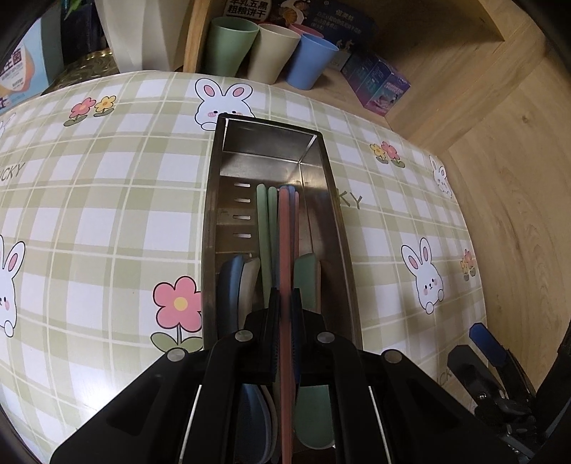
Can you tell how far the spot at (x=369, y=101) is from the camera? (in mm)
roughly 384 millimeters
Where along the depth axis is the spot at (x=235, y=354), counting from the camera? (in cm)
roughly 6.9 centimeters
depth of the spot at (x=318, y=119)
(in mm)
roughly 272 millimeters
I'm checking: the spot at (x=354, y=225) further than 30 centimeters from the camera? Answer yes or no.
no
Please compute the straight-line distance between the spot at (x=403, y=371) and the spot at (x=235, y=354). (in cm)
roughly 6.0 centimeters
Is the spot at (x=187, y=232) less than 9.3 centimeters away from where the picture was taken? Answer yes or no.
no
